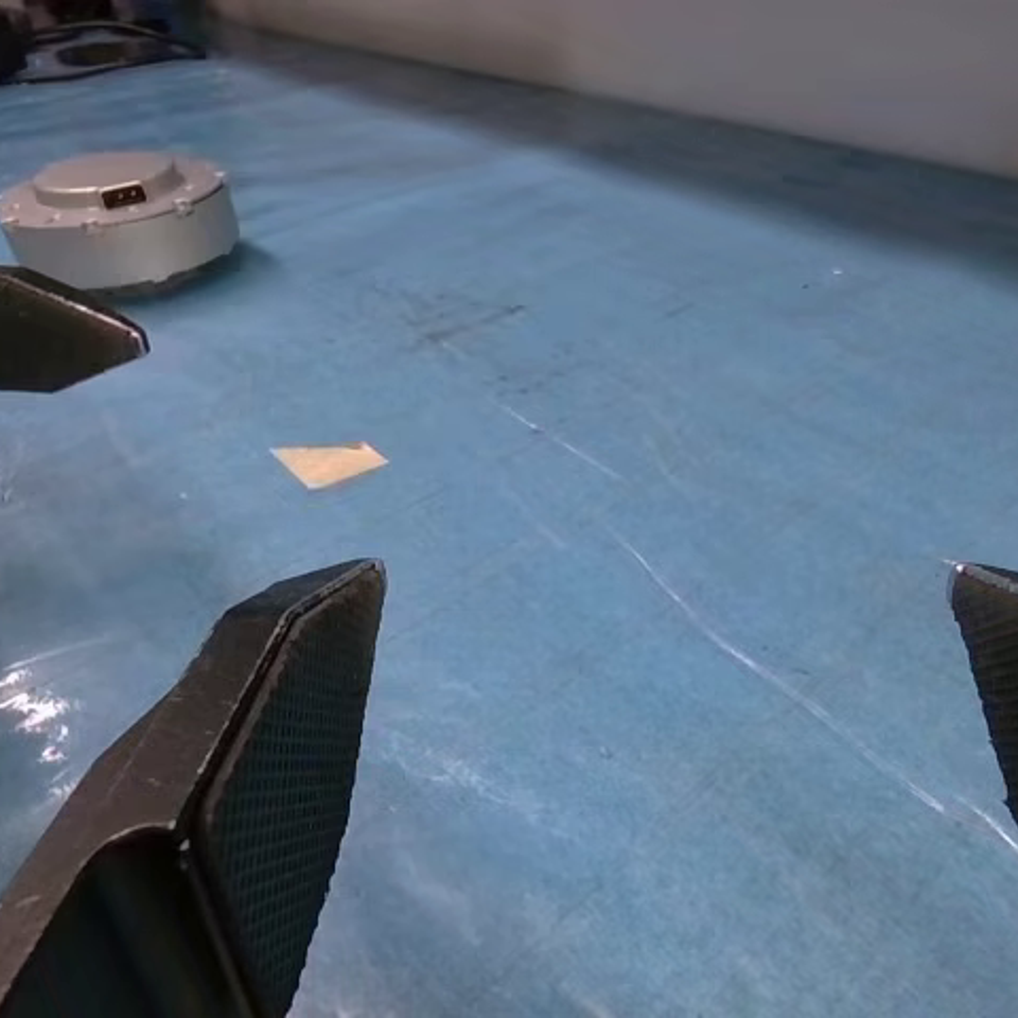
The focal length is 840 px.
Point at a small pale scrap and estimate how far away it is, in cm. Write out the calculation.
Position in the image: (317, 465)
Edge pixels: (290, 469), (385, 464)
Span in the image = √((385 − 290)² + (469 − 464)²) = 95 px
Real span ≈ 2.9 cm
Depth = focal length × real span / span in the image = 840 × 2.9 / 95 = 25.6 cm
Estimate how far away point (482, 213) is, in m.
0.438
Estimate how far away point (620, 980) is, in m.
0.135
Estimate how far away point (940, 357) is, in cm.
29.9
